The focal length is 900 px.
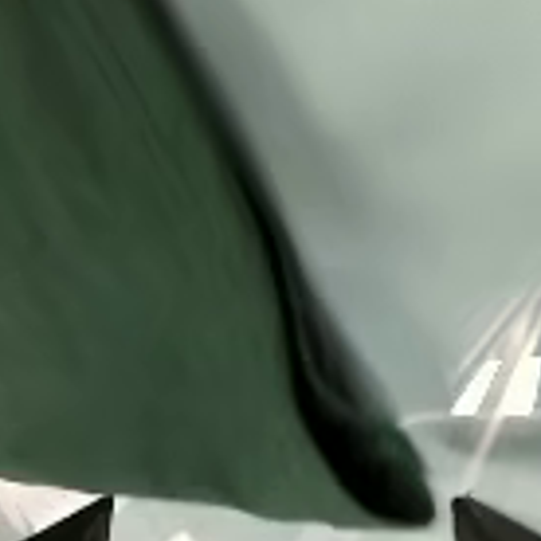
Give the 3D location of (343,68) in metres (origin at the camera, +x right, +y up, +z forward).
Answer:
(0.012, 0.032, 0.146)

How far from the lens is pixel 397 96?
0.470 feet

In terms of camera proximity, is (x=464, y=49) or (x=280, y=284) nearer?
(x=464, y=49)

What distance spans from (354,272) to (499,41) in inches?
2.23

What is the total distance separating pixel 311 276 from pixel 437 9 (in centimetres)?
6.4

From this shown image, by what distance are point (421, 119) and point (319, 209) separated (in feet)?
0.104

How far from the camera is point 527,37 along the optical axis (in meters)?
0.126

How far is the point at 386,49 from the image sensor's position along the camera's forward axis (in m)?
0.140

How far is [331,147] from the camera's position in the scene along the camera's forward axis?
158mm

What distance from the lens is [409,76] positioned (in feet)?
0.459

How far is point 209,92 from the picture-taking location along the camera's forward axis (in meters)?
0.168

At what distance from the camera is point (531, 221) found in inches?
5.56

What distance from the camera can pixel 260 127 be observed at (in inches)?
6.51

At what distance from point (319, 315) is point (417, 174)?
0.152 feet

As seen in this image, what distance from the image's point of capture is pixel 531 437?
0.169 meters

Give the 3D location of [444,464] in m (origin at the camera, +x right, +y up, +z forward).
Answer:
(0.037, -0.042, 0.189)

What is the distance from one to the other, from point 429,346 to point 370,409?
2.8 cm

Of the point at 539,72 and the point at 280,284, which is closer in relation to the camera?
the point at 539,72

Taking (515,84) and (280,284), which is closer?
(515,84)

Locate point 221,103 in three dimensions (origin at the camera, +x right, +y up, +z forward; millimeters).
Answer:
(-9, 30, 168)
